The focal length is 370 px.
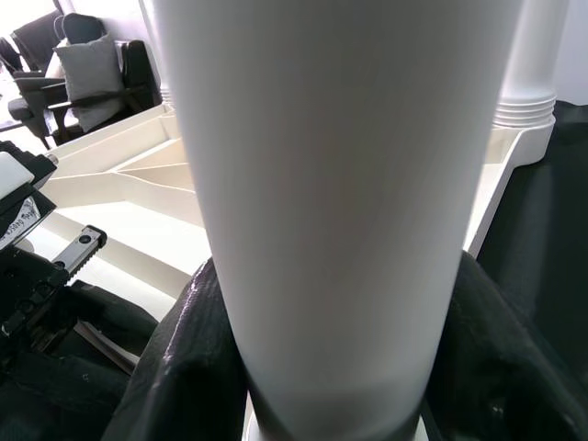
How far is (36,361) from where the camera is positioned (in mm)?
169

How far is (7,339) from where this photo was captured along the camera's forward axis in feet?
0.530

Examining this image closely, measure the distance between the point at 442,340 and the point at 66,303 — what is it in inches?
7.99

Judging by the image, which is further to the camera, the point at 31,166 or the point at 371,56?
the point at 31,166

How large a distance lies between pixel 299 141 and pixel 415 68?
1.6 centimetres

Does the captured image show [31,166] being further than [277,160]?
Yes

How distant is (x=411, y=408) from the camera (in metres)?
0.062

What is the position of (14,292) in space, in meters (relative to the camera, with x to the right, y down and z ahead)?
(-0.133, 0.036, 0.175)

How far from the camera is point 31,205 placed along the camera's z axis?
0.157 m

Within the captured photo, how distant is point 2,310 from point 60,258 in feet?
0.115

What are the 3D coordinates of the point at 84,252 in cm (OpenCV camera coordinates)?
(-11.6, 1.9, 20.4)

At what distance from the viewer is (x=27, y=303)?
173 millimetres

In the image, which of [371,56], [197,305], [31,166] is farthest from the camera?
[31,166]

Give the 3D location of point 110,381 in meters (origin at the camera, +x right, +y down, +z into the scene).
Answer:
(-0.087, 0.077, 0.174)

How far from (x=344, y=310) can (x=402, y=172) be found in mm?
20

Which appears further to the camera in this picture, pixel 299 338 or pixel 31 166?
pixel 31 166

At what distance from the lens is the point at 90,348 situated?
0.657ft

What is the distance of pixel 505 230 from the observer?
295 millimetres

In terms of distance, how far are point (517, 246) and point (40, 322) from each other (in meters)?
0.310

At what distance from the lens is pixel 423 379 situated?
0.199ft

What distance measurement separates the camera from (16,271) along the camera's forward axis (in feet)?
0.590

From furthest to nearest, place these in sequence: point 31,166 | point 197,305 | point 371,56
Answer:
point 31,166, point 197,305, point 371,56
